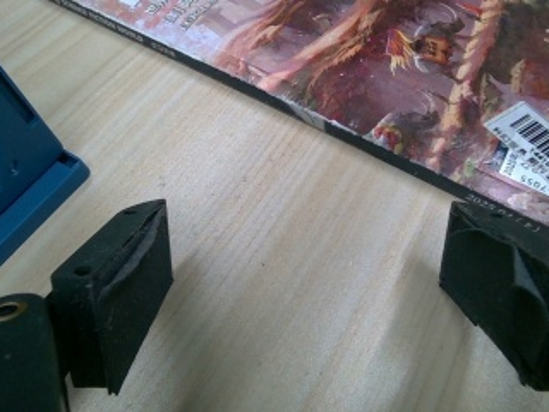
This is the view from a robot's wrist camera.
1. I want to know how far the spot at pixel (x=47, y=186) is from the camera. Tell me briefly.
Close to 4.3 inches.
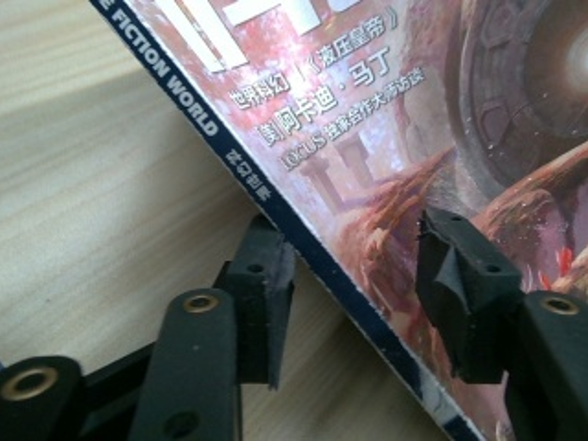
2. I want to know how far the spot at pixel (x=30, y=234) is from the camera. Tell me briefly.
Close to 5.6 inches.
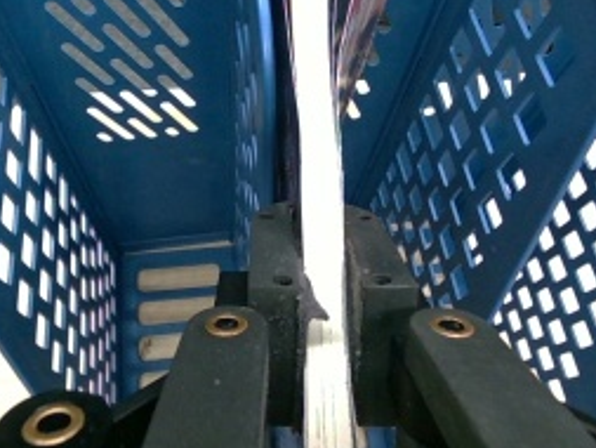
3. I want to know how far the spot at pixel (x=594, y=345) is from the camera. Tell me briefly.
Close to 10.2 inches.
